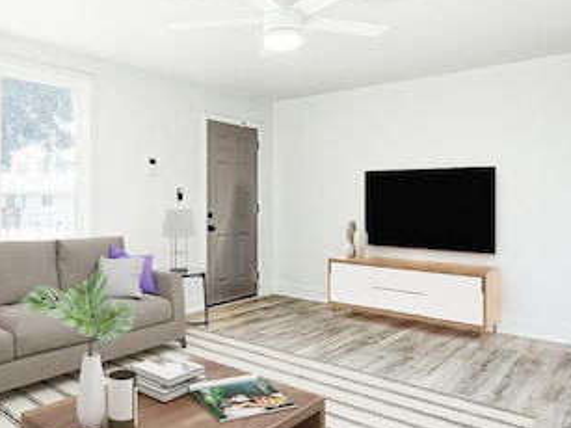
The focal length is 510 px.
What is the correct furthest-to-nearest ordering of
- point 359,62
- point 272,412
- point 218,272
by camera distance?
point 218,272, point 359,62, point 272,412

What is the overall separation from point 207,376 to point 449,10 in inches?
112

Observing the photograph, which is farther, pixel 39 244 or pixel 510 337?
pixel 510 337

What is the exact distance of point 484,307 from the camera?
15.8ft

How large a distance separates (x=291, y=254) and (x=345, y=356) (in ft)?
8.36

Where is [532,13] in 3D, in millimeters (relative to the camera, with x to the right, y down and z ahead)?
(1650, -1381, 3768)

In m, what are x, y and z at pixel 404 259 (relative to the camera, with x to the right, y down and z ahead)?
(1.21, 0.48, 5.74)

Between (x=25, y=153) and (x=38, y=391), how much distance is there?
198 centimetres

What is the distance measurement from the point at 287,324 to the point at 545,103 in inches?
123

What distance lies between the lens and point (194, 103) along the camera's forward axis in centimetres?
546

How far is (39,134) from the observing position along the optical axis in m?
4.08

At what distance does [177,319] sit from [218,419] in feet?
6.59

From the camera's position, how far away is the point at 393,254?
5906 millimetres

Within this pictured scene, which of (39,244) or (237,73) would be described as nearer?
(39,244)

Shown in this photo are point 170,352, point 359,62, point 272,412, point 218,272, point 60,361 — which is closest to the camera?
point 272,412

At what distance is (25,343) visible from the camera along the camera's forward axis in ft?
9.56

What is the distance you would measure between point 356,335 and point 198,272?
160 cm

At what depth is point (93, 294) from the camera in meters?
1.92

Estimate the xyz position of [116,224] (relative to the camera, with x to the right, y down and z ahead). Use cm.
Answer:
(-161, 10, 461)

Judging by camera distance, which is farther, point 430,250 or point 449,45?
point 430,250

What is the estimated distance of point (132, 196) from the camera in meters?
4.79

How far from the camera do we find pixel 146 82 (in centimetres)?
490

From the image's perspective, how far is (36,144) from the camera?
13.3ft
